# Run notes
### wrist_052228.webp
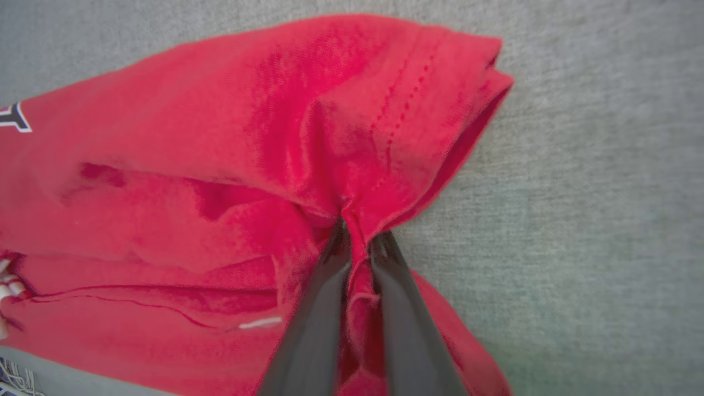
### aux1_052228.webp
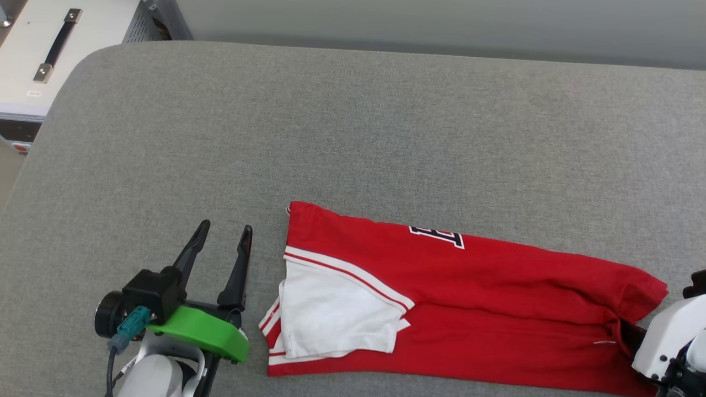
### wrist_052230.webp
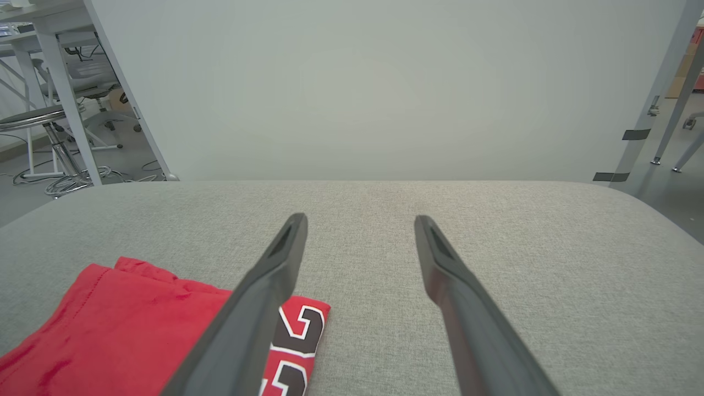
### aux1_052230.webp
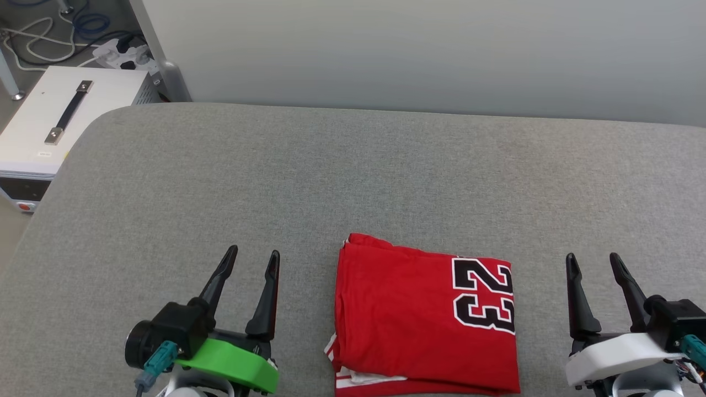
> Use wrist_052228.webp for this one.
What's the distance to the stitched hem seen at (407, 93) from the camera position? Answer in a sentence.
The depth of the stitched hem seen at (407, 93) is 7.8cm.
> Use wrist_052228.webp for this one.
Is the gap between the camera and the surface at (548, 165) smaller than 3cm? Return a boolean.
false
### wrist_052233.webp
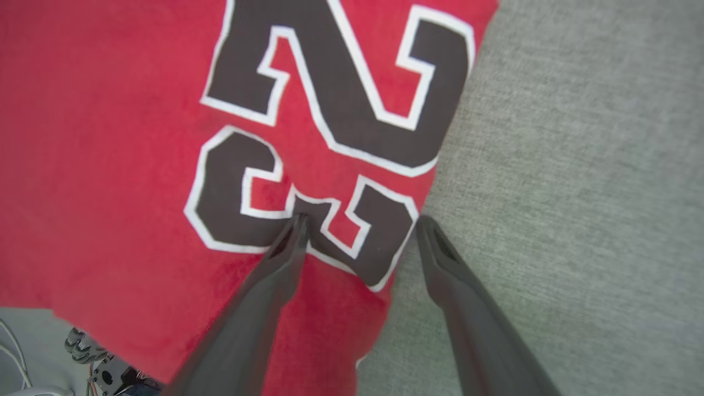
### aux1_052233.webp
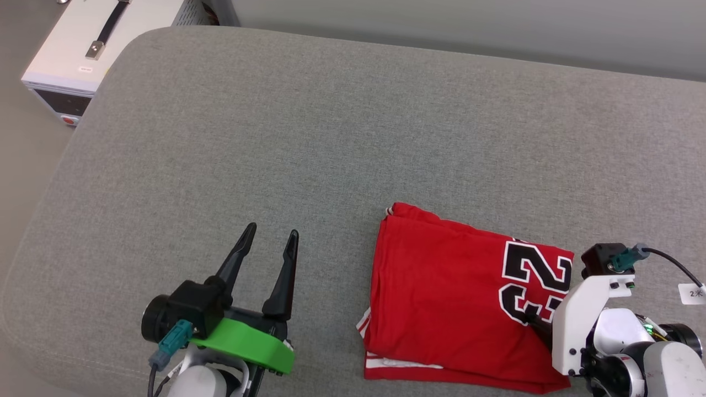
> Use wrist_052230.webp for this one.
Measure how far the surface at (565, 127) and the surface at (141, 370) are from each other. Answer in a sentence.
The surface at (141, 370) lies at a distance from the surface at (565, 127) of about 71.3cm.
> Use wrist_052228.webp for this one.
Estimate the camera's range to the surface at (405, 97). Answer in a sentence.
Looking through the camera, the surface at (405, 97) is about 7.8cm away.
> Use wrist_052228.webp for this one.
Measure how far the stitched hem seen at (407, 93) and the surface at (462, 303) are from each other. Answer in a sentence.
The distance separating the stitched hem seen at (407, 93) and the surface at (462, 303) is roughly 7.1cm.
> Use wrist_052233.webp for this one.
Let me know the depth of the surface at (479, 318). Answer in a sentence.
Relative to the camera, the surface at (479, 318) sits at a depth of 6.6cm.
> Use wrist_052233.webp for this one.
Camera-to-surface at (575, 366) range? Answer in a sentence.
The z-distance from the camera to the surface at (575, 366) is 9.5cm.
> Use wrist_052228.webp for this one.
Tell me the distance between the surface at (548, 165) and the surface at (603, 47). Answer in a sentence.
The distance separating the surface at (548, 165) and the surface at (603, 47) is roughly 3.4cm.
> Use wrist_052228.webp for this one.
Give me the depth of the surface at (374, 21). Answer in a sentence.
The estimated depth of the surface at (374, 21) from the camera is 7.8cm.
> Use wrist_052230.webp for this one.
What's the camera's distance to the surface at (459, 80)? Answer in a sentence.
The distance from the camera to the surface at (459, 80) is 51.8cm.
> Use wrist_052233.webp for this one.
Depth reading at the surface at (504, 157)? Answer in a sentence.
Measured from the camera, the surface at (504, 157) is 8.7cm away.
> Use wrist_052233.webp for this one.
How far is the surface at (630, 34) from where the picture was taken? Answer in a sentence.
From the look of it, the surface at (630, 34) is 7.3cm from the camera.
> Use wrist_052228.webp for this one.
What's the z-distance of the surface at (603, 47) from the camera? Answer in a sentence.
The camera is separated from the surface at (603, 47) by 6.8cm.
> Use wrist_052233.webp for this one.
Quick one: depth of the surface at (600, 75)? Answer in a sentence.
The image puts the surface at (600, 75) at a depth of 7.7cm.
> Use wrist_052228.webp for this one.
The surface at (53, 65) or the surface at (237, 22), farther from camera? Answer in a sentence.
Checking the surface at (53, 65) against the surface at (237, 22), the farther from the camera turns out to be the surface at (53, 65).
